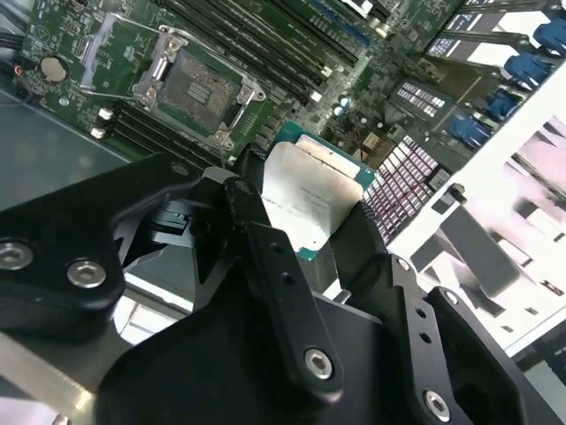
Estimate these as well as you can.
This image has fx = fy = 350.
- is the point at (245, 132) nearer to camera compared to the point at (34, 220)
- nope
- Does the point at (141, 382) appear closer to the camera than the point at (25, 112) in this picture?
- yep
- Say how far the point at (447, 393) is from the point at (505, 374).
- approximately 1.1 inches
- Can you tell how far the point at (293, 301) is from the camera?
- approximately 2.9 inches
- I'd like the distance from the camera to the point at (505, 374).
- approximately 3.5 inches
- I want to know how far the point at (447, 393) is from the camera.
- approximately 2.9 inches
